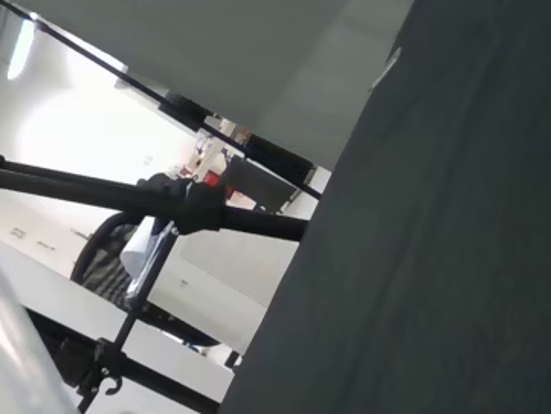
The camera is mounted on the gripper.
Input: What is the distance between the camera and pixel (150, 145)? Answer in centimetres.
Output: around 548.1 centimetres
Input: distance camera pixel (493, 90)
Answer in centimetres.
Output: around 40.9 centimetres
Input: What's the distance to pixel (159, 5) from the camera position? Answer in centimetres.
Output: around 204.2 centimetres
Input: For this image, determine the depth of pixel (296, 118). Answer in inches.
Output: around 86.3 inches
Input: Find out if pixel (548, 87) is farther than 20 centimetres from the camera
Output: yes
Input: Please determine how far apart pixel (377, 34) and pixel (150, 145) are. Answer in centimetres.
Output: around 364.9 centimetres
